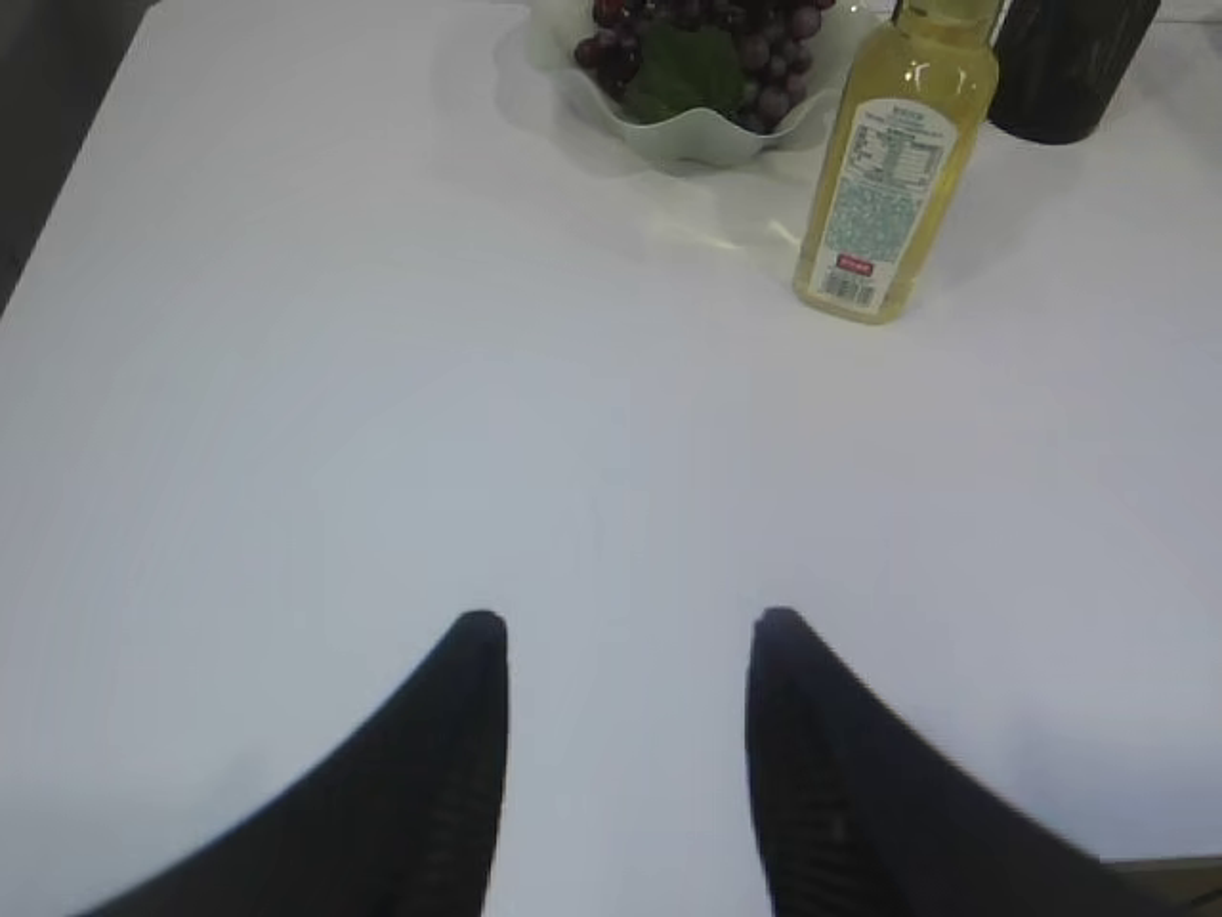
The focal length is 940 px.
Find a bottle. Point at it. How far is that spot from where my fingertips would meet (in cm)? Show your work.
Where the fingertips would meet: pixel (628, 674), depth ≈ 12.0 cm
Bottle: pixel (923, 77), depth ≈ 38.6 cm
Ahead = object depth − fingertip depth = 38.6 − 12.0 = 26.6 cm
Right of the fingertips ≈ 12.5 cm
Down from the fingertips ≈ -17.4 cm
Straight-line distance = √(ahead² + right² + down²) = √(26.6² + 12.5² + (-17.4)²) = 34.2 cm
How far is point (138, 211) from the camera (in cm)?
51.5
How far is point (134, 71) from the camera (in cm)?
59.3
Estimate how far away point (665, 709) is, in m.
0.36
